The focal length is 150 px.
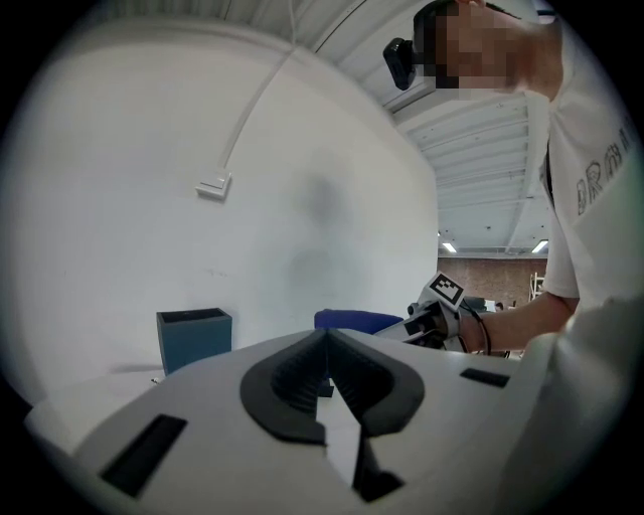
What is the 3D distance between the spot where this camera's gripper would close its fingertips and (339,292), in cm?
57.1

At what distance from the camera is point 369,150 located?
798 millimetres

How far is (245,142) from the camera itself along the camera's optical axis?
427mm

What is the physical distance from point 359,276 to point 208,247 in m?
0.637

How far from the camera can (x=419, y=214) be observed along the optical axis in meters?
1.168

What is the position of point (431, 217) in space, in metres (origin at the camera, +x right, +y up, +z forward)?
(1.127, 0.390, 1.360)

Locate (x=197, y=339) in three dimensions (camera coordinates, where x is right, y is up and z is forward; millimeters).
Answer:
(-242, -164, 223)

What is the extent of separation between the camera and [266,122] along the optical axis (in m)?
0.461

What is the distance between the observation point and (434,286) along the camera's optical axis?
0.215 metres

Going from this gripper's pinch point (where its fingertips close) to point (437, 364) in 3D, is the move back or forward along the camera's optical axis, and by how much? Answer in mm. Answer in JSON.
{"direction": "back", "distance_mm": 58}

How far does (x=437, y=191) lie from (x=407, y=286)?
198.1 cm

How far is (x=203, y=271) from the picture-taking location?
380mm

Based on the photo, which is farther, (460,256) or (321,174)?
(460,256)

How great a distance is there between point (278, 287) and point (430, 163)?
2.189 m

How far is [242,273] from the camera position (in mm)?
445

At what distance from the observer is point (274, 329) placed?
1.639 ft

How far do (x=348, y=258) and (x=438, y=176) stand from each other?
208.0cm

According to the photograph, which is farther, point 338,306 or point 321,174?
point 338,306

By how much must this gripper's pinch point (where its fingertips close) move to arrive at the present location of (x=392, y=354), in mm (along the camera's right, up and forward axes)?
(29, 1, -43)

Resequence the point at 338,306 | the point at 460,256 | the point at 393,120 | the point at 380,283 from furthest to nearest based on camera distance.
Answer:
the point at 460,256 → the point at 393,120 → the point at 380,283 → the point at 338,306

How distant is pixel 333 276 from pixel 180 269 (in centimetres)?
54.8

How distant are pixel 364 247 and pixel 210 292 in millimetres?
676

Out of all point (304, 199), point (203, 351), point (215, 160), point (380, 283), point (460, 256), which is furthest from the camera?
point (460, 256)

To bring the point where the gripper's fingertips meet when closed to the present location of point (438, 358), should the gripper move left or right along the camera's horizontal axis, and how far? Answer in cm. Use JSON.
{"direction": "right", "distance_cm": 5.0}

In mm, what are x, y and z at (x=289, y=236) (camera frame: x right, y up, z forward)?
(-118, 66, 533)

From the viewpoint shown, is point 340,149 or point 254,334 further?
point 340,149

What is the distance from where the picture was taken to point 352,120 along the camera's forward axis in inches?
28.54
